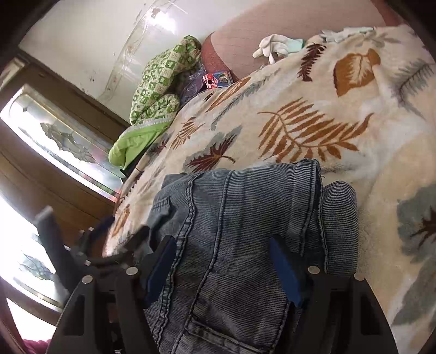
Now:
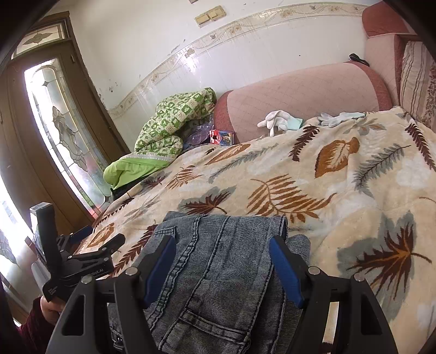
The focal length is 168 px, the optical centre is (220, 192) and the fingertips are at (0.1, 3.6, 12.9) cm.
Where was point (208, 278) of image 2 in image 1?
[216, 271]
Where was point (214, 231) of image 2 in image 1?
[214, 200]
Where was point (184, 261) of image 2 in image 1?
[180, 246]
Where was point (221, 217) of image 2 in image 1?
[220, 176]
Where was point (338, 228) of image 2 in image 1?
[393, 167]
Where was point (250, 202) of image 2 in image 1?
[261, 141]
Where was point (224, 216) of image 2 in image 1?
[225, 173]
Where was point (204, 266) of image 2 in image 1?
[209, 253]
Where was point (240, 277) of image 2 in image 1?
[260, 265]
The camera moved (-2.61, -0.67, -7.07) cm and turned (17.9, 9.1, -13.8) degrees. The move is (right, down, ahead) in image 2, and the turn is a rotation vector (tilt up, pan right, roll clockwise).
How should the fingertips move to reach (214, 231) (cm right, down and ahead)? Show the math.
Same point in image 1: (214, 200)
Lens distortion: small
With the camera's turn undone = (214, 200) rotated by (-17.9, -9.1, 13.8) degrees = (177, 250)
Disparity in x = 177 - 214 = -37 px
Pixels from centre = 177 - 220 = -43 px
Depth = (focal length * move right - pixels from centre * move ahead) / disparity = (168 * (-2.61) - (-43) * (-7.07)) / (-37) = (-438.48 - 304.01) / (-37) = -742.49 / (-37) = 20.1 cm
Right of the camera ≈ -0.8 cm
Down from the camera ≈ 4.8 cm
Offset = (right, down, depth) - fingertips = (-0.8, 4.8, 20.1) - (0.1, 3.6, 12.9) = (-0.9, 1.2, 7.2) cm
Between the fingers? no
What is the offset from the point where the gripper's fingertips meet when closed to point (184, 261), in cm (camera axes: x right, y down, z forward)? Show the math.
Same point in image 1: (180, 246)
Lens distortion: small
With the camera's turn undone = (180, 246) rotated by (-17.9, -9.1, 13.8) degrees = (119, 300)
Disparity in x = 119 - 184 = -65 px
Pixels from centre = 119 - 220 = -101 px
Depth = (focal length * move right - pixels from centre * move ahead) / disparity = (168 * (-2.61) - (-101) * (-7.07)) / (-65) = (-438.48 - 714.07) / (-65) = -1152.55 / (-65) = 17.7 cm
Right of the camera ≈ -4.2 cm
Down from the camera ≈ 7.9 cm
Offset = (right, down, depth) - fingertips = (-4.2, 7.9, 17.7) - (0.1, 3.6, 12.9) = (-4.3, 4.3, 4.8) cm
Between the fingers? no
